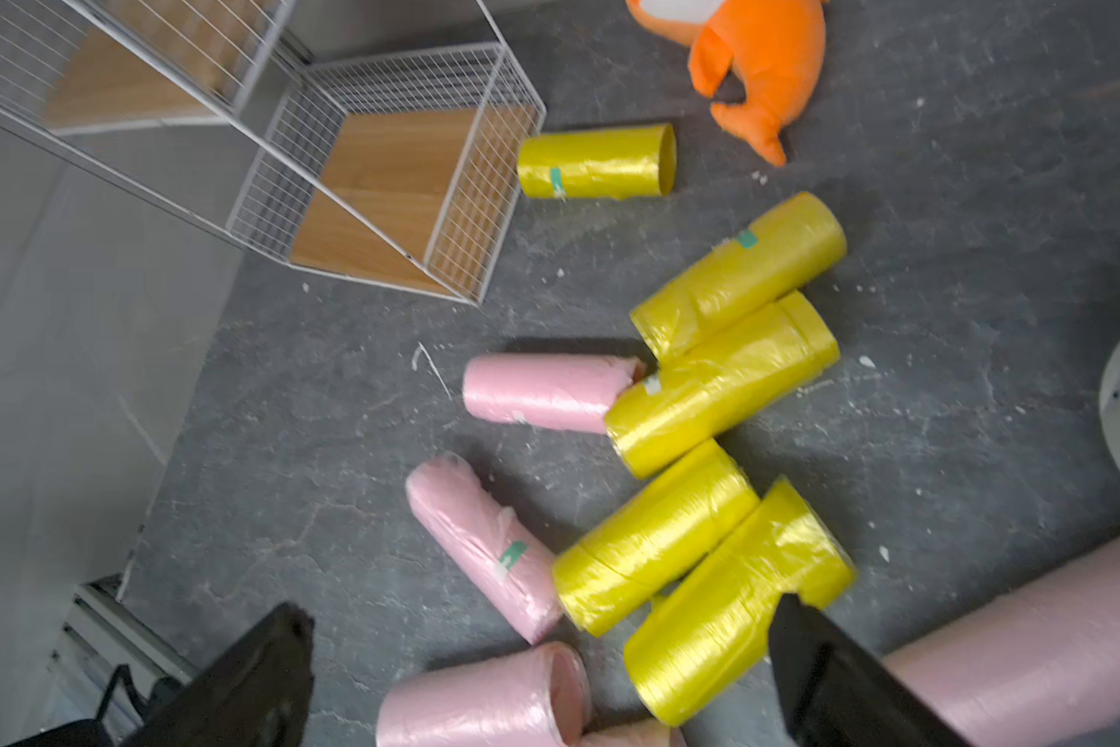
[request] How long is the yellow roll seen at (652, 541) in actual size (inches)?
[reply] approximately 5.2 inches
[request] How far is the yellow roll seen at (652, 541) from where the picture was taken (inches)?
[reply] approximately 11.9 inches
